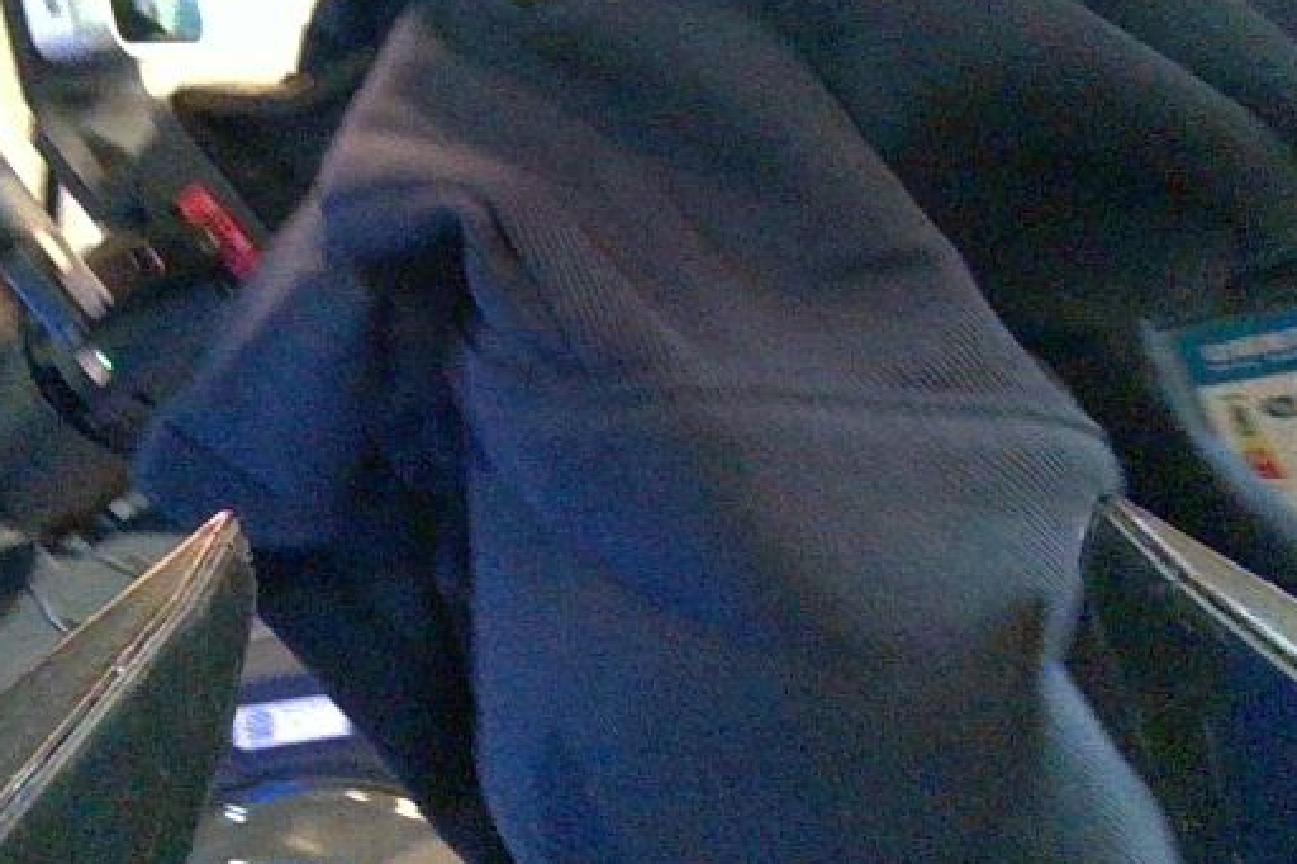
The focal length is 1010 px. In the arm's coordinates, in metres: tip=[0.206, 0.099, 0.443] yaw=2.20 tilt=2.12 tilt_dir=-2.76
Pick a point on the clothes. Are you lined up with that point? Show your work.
Clothes: at (761, 439)
Where the gripper would land if lowered vertically: (668, 608)
Error right in the image ≈ 0.015 m
Error up in the image ≈ -0.002 m
Image right, in the arm's axes = (cos(yaw), sin(yaw)) = (cos(2.20), sin(2.20)) = (-0.589, 0.808)
Image up, in the arm's axes = (-sin(yaw), cos(yaw)) = (-0.808, -0.589)
Move = error right × image right + error up × image up = 0.015 × (-0.589, 0.808) + (-0.002) × (-0.808, -0.589) = (-0.007, 0.013) m
Target = tip + move = (0.206, 0.099) + (-0.007, 0.013) = (0.199, 0.112) m
Length of the move = √((-0.007)² + 0.013²) = 0.015 m
Lined up (within 0.02 m)? 0.015 < 0.02, so yes
